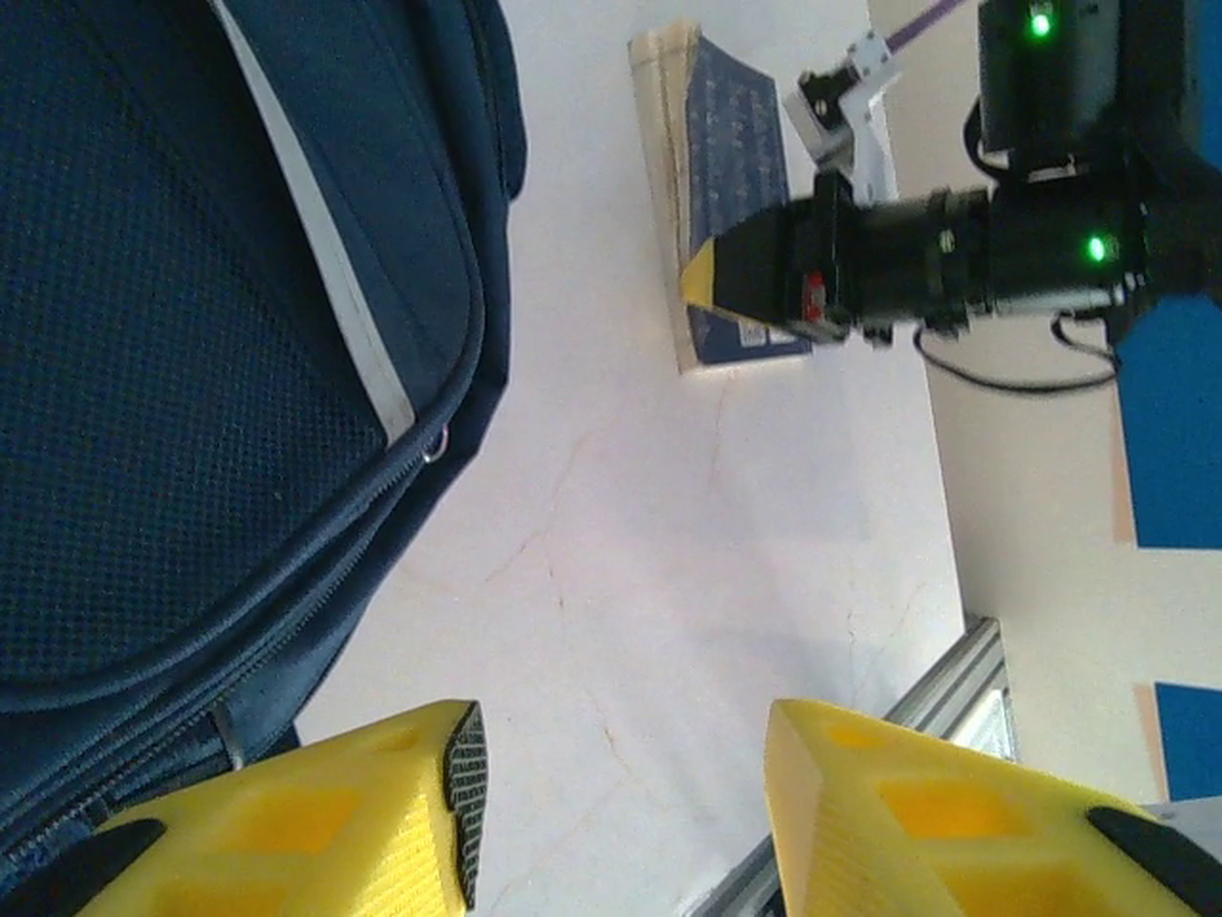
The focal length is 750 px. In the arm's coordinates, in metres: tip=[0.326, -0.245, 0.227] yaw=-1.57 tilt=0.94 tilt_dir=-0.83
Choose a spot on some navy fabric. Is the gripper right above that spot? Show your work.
Navy fabric: pixel (210, 507)
Going straight down, the gripper lands at: (264, 653)
Error right in the picture ≈ -0.019 m
Error up in the picture ≈ 0.034 m
Picture right, in the arm's axes = (cos(yaw), sin(yaw)) = (cos(-1.57), sin(-1.57)) = (0.001, -1.000)
Picture up, in the arm's axes = (-sin(yaw), cos(yaw)) = (1.000, 0.001)
Move = error right × picture right + error up × picture up = -0.019 × (0.001, -1.000) + 0.034 × (1.000, 0.001) = (0.034, 0.019) m
Target = tip + move = (0.326, -0.245) + (0.034, 0.019) = (0.360, -0.226) m
Distance to move = √(0.034² + 0.019²) = 0.039 m
Lined up (within 0.02 m)? 0.039 ≥ 0.02, so no
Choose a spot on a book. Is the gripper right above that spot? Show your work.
Book: pixel (707, 106)
Going straight down, the gripper lands at: (264, 653)
Error right in the picture ≈ 0.256 m
Error up in the picture ≈ 0.282 m
Picture right, in the arm's axes = (cos(yaw), sin(yaw)) = (cos(-1.57), sin(-1.57)) = (0.001, -1.000)
Picture up, in the arm's axes = (-sin(yaw), cos(yaw)) = (1.000, 0.001)
Move = error right × picture right + error up × picture up = 0.256 × (0.001, -1.000) + 0.282 × (1.000, 0.001) = (0.282, -0.256) m
Target = tip + move = (0.326, -0.245) + (0.282, -0.256) = (0.608, -0.501) m
Distance to move = √(0.282² + (-0.256)²) = 0.381 m
Lined up (within 0.02 m)? 0.381 ≥ 0.02, so no
